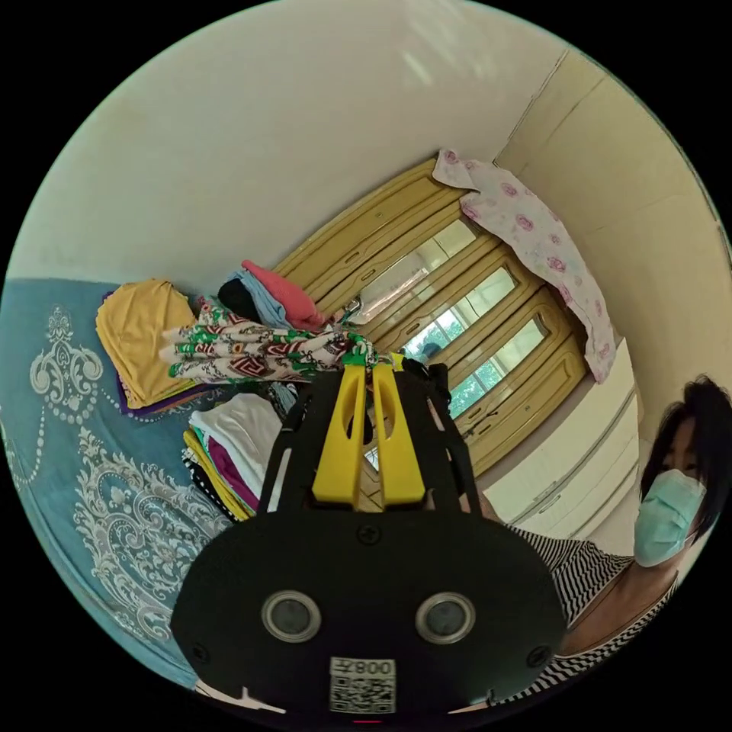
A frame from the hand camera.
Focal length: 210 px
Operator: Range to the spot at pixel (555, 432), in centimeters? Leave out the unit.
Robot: 149
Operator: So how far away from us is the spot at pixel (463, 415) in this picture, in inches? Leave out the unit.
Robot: 61
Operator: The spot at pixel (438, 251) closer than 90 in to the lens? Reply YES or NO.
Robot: YES
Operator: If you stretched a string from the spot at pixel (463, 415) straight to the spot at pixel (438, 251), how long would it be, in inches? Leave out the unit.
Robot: 50
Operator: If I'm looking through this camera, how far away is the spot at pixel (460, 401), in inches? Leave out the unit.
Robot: 62
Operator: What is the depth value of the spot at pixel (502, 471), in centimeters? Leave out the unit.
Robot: 161
